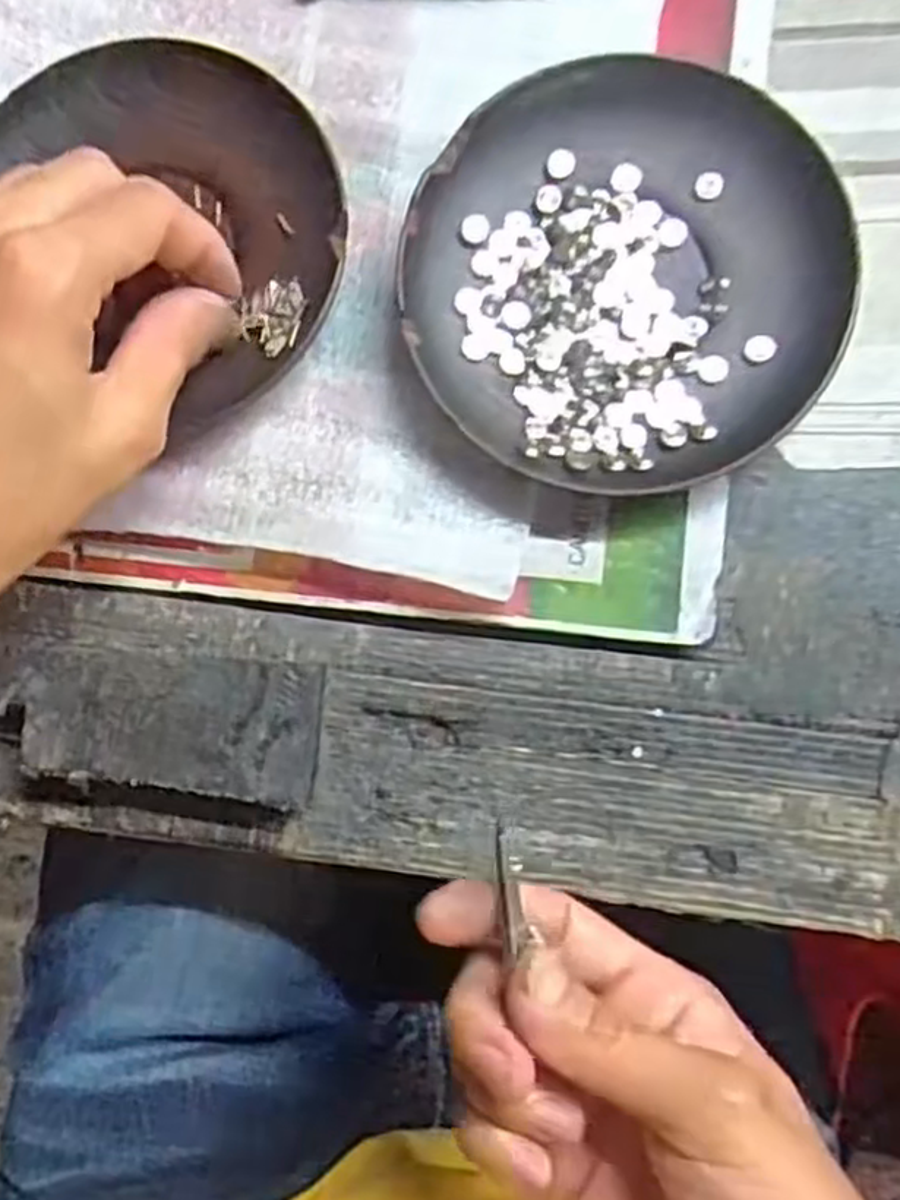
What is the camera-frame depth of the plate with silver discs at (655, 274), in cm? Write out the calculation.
Edge pixels: (395, 274), (860, 274)
Real size across the view ≈ 12.9 cm
Size in pixels = 860 - 395 = 465 px
Focal length ≈ 1000 px
Depth = focal length * real size / size in pixels = 1000 * 12.9 / 465 = 27.7 cm
